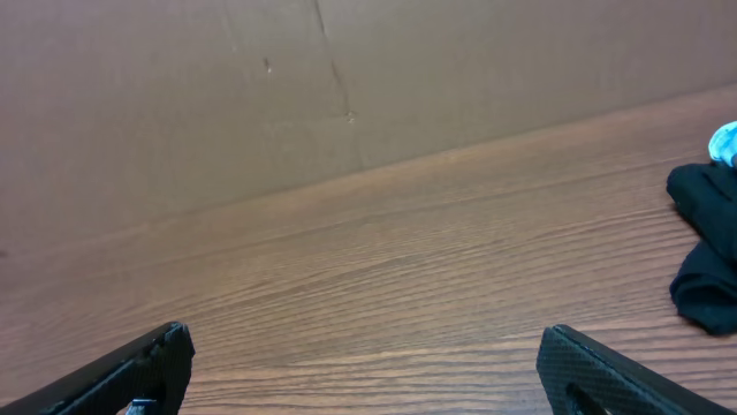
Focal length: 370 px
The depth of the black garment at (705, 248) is 27.8 centimetres.
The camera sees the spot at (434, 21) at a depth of 51.9 centimetres.
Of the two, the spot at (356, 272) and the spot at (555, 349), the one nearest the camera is the spot at (555, 349).
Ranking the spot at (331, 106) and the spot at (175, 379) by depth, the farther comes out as the spot at (331, 106).
